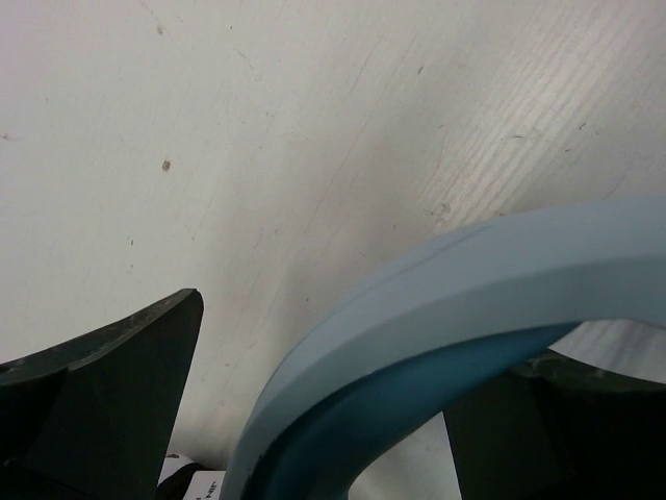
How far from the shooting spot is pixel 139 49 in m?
0.231

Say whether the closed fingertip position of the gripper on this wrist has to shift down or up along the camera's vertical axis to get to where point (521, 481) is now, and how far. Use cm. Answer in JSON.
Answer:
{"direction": "down", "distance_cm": 2.7}

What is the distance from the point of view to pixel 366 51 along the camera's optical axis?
0.174 metres

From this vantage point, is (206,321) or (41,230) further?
(41,230)

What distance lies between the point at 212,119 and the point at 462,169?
13.0 centimetres

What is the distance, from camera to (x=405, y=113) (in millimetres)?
171

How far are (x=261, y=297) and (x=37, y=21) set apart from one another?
0.240m

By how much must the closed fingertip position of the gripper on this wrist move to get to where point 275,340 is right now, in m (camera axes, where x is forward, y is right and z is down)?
(0.065, -0.021, 0.028)

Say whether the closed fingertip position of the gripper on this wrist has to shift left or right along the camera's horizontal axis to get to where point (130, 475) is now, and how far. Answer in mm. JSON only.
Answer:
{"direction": "left", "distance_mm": 43}

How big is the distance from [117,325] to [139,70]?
18.5cm

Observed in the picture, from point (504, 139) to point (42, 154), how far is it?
29.6cm

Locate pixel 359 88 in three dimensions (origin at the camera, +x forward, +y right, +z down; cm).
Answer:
(17.8, 1.5, -7.2)

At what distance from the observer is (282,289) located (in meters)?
0.208

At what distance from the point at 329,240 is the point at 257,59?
0.095m

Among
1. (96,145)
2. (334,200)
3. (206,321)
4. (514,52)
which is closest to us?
(514,52)

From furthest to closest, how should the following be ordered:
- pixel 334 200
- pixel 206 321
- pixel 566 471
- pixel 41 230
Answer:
pixel 41 230 > pixel 206 321 > pixel 334 200 > pixel 566 471

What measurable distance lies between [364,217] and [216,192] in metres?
0.085

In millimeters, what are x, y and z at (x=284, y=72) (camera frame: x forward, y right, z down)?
(193, -19, -86)

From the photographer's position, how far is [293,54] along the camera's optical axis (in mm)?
190

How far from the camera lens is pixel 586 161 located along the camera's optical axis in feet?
0.476

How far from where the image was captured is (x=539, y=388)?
0.068 metres

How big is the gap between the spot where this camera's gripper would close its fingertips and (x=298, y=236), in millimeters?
57

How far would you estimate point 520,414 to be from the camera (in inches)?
2.92

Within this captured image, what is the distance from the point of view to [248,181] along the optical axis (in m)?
0.210

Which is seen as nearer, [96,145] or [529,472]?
[529,472]

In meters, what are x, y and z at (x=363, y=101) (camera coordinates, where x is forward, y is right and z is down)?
(0.178, 0.017, -0.066)

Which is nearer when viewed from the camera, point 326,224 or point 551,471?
point 551,471
